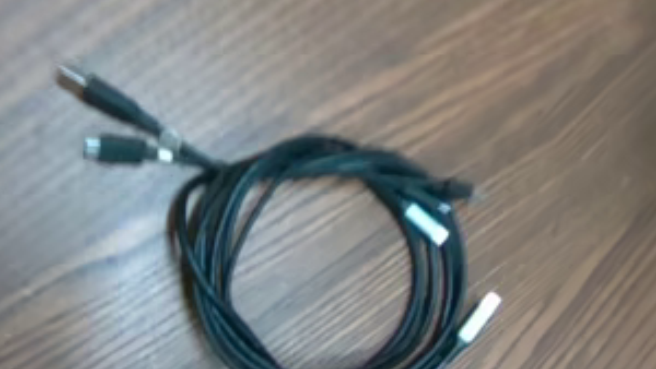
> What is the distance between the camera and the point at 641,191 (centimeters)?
approx. 44.8 centimeters
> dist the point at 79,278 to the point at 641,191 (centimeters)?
approx. 33.9 centimeters
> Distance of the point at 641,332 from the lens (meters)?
approx. 0.432 meters
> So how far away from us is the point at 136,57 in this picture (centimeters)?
approx. 35.8 centimeters
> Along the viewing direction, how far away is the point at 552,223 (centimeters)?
approx. 42.2 centimeters
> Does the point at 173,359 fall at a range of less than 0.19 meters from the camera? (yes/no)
no
